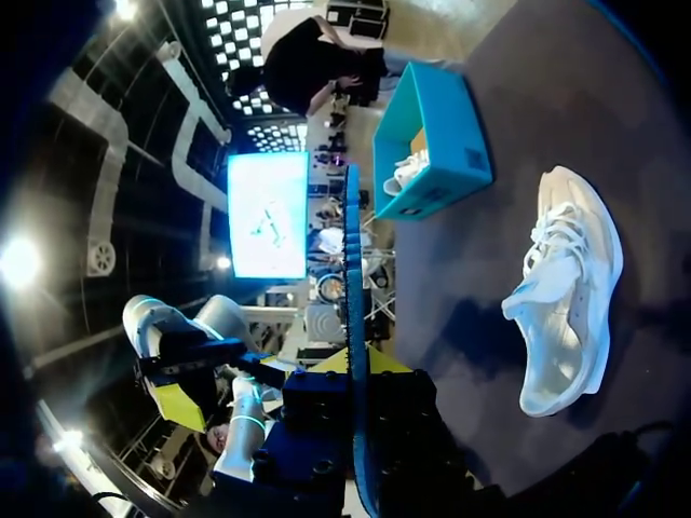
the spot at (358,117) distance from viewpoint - 520 centimetres
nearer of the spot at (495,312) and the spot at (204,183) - The spot at (495,312)
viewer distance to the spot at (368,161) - 447 centimetres
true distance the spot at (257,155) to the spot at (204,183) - 504 centimetres
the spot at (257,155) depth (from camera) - 141 centimetres
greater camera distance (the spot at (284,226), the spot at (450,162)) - The spot at (284,226)
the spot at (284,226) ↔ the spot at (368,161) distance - 346 centimetres
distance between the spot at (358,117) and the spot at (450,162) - 618 centimetres
